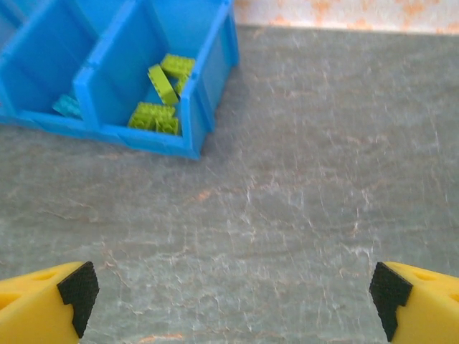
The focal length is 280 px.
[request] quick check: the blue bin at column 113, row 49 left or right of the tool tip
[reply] Confirmed: left.
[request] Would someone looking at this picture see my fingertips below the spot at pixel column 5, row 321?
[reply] No.
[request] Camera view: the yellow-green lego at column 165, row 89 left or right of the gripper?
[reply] It's left for the yellow-green lego at column 165, row 89.
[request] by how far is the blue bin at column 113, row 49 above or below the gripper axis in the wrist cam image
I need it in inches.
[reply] 2.1 in up relative to the gripper axis.
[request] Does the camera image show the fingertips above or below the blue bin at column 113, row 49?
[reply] In the camera image, the fingertips are below the blue bin at column 113, row 49.
